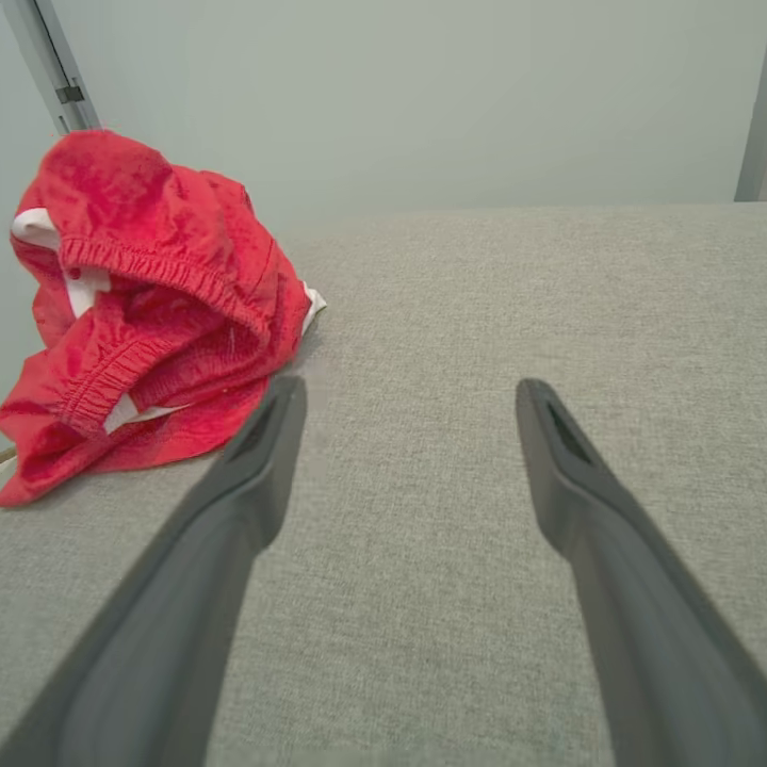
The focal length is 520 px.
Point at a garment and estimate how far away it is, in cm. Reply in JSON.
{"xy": [178, 307], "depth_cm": 26.8}
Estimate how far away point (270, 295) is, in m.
0.288
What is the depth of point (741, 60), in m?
0.606
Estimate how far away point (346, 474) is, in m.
0.244
